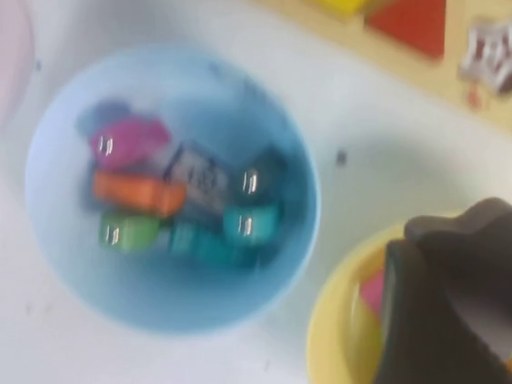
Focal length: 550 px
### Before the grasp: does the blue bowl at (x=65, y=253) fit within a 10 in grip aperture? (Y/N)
Y

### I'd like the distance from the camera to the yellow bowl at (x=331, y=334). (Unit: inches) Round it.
9 in

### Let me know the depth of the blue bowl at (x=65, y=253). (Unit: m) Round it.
0.23 m

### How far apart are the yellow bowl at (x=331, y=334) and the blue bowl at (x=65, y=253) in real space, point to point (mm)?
119 mm

